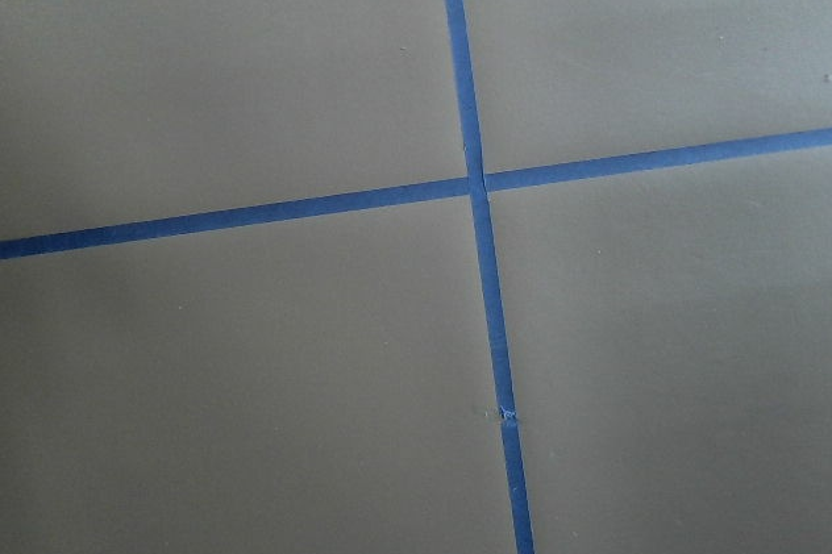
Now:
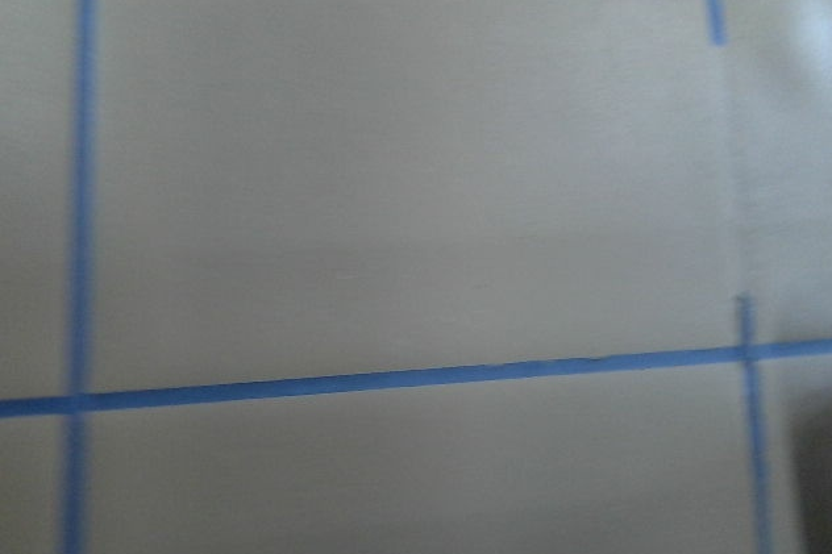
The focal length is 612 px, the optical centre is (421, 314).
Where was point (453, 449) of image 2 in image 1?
out of view
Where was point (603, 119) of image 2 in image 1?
out of view
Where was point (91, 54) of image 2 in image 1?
out of view
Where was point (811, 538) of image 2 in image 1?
out of view
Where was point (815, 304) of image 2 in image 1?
out of view
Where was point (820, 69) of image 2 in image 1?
out of view
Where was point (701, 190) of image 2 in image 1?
out of view
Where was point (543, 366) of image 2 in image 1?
out of view
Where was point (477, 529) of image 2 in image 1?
out of view
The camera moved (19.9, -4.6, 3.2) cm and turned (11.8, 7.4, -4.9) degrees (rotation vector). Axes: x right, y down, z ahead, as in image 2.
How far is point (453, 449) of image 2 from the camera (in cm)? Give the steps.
In image 1: out of view, so can't triangulate
Estimated depth ~ 35.6 cm
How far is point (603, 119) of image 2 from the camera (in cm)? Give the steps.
In image 1: out of view, so can't triangulate
Estimated depth ~ 39.7 cm
